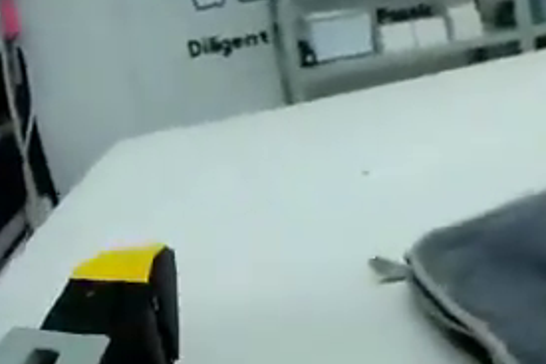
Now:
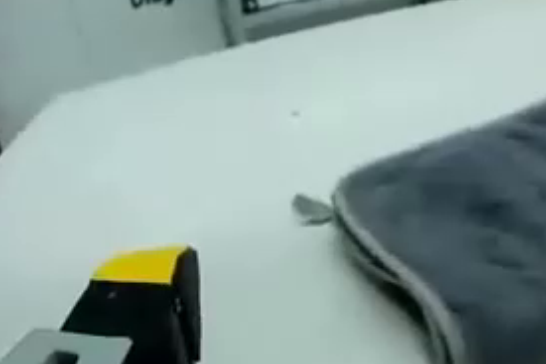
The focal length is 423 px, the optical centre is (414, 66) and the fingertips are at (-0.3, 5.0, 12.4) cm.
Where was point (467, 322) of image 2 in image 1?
out of view
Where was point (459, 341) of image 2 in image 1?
out of view
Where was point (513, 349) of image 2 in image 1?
out of view
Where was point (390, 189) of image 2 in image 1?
[461, 252]
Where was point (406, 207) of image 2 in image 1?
[475, 268]
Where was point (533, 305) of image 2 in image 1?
out of view
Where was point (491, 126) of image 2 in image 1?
out of view
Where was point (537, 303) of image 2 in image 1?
out of view
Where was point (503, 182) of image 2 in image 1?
out of view
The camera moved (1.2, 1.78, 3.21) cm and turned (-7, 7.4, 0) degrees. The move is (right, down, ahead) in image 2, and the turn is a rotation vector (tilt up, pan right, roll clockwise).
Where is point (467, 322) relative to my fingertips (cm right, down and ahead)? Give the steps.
In image 1: out of view, so can't triangulate
Depth ≈ 14.8 cm
Right of the camera ≈ 2.1 cm
Down from the camera ≈ 10.3 cm
Offset = (right, down, depth) - fingertips = (2.1, 10.3, 14.8) - (-0.3, 5.0, 12.4) = (2.4, 5.3, 2.4) cm
Would closing now pinch that exact spot? no
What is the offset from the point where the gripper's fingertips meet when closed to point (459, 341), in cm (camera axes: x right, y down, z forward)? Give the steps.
In image 1: out of view, so can't triangulate
Depth ≈ 14.0 cm
Right of the camera ≈ 1.8 cm
Down from the camera ≈ 10.7 cm
Offset = (right, down, depth) - fingertips = (1.8, 10.7, 14.0) - (-0.3, 5.0, 12.4) = (2.1, 5.7, 1.6) cm
Would closing now pinch that exact spot? no
